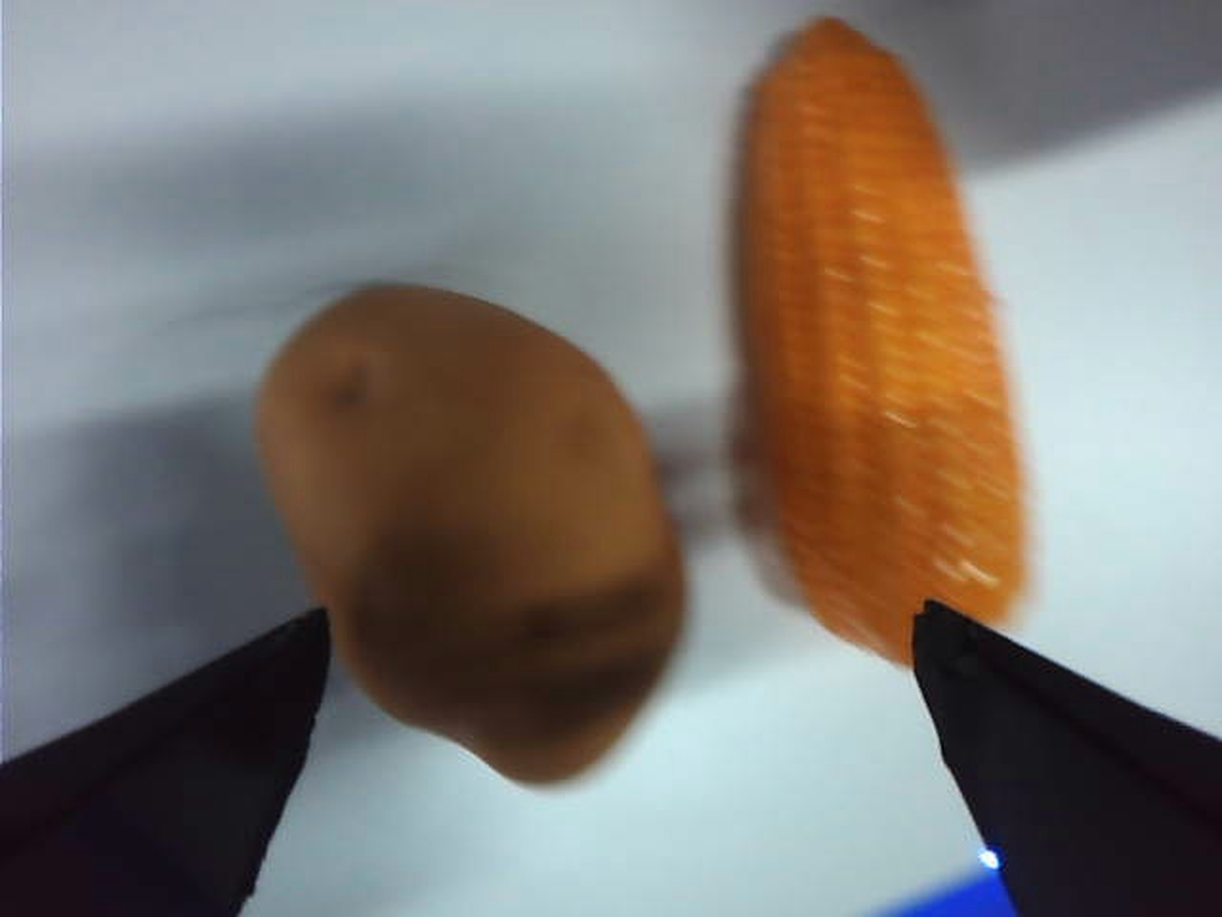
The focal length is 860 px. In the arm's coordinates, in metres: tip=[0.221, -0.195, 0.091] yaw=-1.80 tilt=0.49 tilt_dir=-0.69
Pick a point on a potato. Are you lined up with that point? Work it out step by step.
Potato: at (480, 526)
Spot straight below the gripper: (597, 620)
Offset right in the picture ≈ -0.021 m
Offset up in the picture ≈ 0.017 m
Picture right, in the arm's axes = (cos(yaw), sin(yaw)) = (cos(-1.80), sin(-1.80)) = (-0.227, -0.974)
Picture up, in the arm's axes = (-sin(yaw), cos(yaw)) = (0.974, -0.227)
Move = offset right × picture right + offset up × picture up = -0.021 × (-0.227, -0.974) + 0.017 × (0.974, -0.227) = (0.021, 0.017) m
Target = tip + move = (0.221, -0.195) + (0.021, 0.017) = (0.242, -0.178) m
Distance to move = √(0.021² + 0.017²) = 0.027 m
Lined up (within 0.02 m)? 0.027 ≥ 0.02, so no
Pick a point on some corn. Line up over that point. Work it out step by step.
Corn: at (881, 383)
Spot straight below the gripper: (597, 620)
Offset right in the picture ≈ 0.061 m
Offset up in the picture ≈ 0.045 m
Picture right, in the arm's axes = (cos(yaw), sin(yaw)) = (cos(-1.80), sin(-1.80)) = (-0.227, -0.974)
Picture up, in the arm's axes = (-sin(yaw), cos(yaw)) = (0.974, -0.227)
Move = offset right × picture right + offset up × picture up = 0.061 × (-0.227, -0.974) + 0.045 × (0.974, -0.227) = (0.030, -0.070) m
Target = tip + move = (0.221, -0.195) + (0.030, -0.070) = (0.251, -0.265) m
Distance to move = √(0.030² + (-0.070)²) = 0.076 m
Already lined up (within 0.02 m)? 0.076 ≥ 0.02, so no
